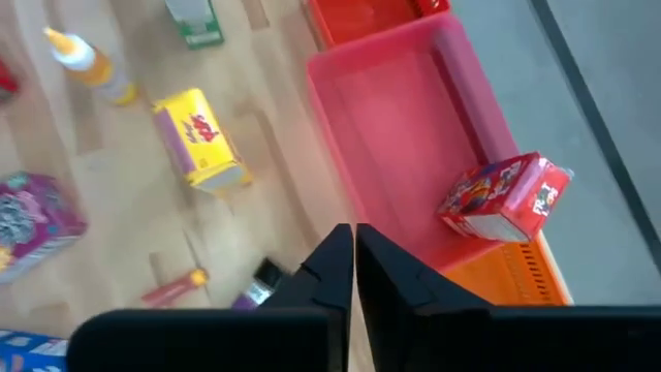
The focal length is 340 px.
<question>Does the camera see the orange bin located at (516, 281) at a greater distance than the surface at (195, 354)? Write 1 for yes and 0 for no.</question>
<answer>1</answer>
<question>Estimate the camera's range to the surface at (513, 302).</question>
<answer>Approximately 40 cm.</answer>
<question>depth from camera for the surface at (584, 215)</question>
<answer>Roughly 138 cm.</answer>
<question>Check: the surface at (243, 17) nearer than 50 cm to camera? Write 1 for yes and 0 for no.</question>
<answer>1</answer>
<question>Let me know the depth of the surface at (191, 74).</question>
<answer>Approximately 39 cm.</answer>
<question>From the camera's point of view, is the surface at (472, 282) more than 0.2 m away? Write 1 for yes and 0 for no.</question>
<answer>1</answer>
